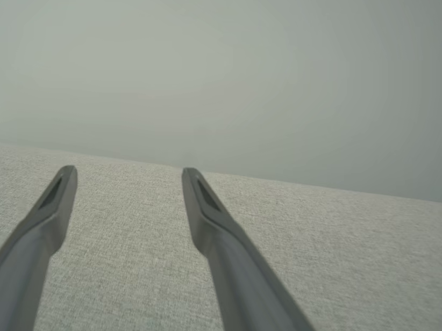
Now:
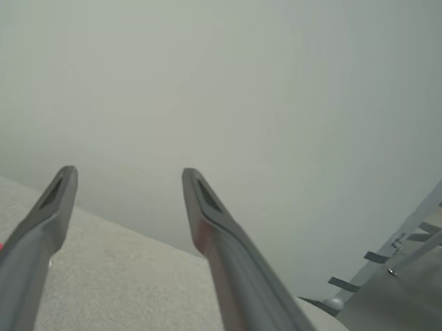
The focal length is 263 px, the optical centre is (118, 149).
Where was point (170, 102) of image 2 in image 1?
[246, 0]
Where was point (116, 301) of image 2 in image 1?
[293, 261]
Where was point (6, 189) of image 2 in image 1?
[67, 155]
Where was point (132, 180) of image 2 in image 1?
[211, 124]
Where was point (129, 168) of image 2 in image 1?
[205, 110]
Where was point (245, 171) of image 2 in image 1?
[375, 64]
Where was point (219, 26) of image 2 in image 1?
out of view
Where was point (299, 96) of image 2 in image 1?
out of view
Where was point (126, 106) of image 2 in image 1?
[185, 26]
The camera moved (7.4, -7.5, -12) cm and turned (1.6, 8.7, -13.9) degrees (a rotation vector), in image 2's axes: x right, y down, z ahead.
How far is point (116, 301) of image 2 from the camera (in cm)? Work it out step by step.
In image 1: (293, 261)
Lens distortion: small
Corrected for the turn = (293, 261) rotated by (-1.6, -8.7, 13.9) degrees = (213, 293)
Disparity in x = 213 - 116 = 97 px
Pixels from centre = 213 - 118 = 95 px
Depth = (focal length × move right - pixels from centre × move ahead) / disparity = (263 × 7.4 - 95 × (-12)) / 97 = (1946.2 - (-1140)) / 97 = 3086.2 / 97 = 31.8 cm
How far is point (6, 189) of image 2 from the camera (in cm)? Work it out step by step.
In image 1: (67, 155)
Lens distortion: small
Corrected for the turn = (67, 155) rotated by (-1.6, -8.7, 13.9) degrees = (23, 145)
Disparity in y = 145 - 189 = -44 px
Pixels from centre = 145 - 149 = -4 px
Depth = (focal length × move down - pixels from centre × move ahead) / disparity = (263 × (-7.5) - (-4) × (-12)) / (-44) = (-1972.5 - 48) / (-44) = -2020.5 / (-44) = 45.9 cm
